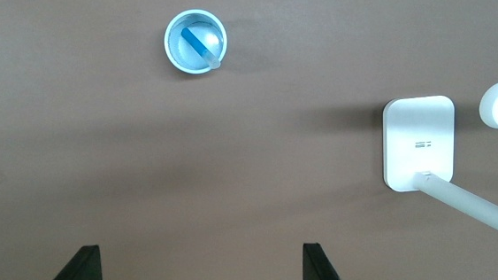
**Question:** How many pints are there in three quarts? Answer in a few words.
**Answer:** Six pints

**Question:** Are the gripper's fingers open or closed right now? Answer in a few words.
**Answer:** They are open.

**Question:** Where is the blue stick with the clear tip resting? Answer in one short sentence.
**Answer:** It is in the small round cup.

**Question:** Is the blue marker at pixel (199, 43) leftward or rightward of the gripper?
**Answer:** Going by the photo, left.

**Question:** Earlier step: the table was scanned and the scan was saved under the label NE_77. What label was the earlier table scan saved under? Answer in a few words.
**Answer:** NE_77

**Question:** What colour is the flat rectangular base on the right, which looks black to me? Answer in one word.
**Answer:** White

